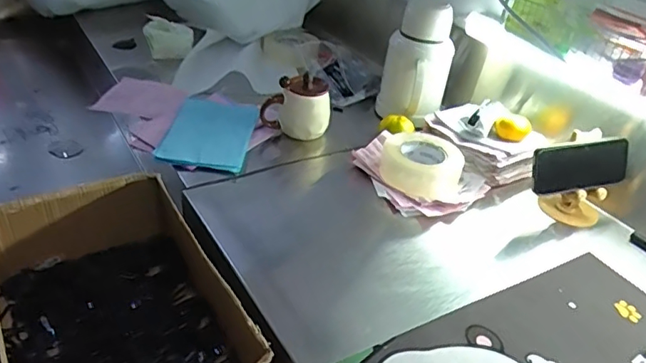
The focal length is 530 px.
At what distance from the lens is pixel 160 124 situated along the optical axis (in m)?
1.05

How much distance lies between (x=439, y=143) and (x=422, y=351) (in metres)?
0.43

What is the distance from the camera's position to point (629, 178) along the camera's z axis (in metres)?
0.91

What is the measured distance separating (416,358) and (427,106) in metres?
0.59

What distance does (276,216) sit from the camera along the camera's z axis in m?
1.09

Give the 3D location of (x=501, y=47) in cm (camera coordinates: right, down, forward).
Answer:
(39.1, -29.4, 116.9)

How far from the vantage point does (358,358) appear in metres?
0.59

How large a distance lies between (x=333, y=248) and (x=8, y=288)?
61.7cm

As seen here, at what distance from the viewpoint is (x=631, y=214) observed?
904 mm

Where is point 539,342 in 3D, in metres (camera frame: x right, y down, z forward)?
(0.259, 0.193, 0.640)

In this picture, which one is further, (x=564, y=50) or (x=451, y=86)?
(x=451, y=86)

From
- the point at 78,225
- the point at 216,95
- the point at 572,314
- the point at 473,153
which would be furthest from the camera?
the point at 216,95

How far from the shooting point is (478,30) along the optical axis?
3.739 ft

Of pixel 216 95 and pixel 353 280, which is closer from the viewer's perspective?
pixel 216 95

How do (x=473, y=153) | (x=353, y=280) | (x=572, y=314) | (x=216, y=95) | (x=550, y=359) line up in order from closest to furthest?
(x=550, y=359)
(x=572, y=314)
(x=473, y=153)
(x=216, y=95)
(x=353, y=280)

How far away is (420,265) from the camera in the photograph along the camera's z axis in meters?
0.72

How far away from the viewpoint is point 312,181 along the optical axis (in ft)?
3.38

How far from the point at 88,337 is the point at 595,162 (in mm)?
802

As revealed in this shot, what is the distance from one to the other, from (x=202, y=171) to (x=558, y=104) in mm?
679

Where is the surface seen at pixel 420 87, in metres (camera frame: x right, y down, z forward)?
(0.187, -0.181, 1.024)

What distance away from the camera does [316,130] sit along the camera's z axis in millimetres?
985

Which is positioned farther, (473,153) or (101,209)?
(473,153)

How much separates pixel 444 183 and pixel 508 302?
0.832 feet
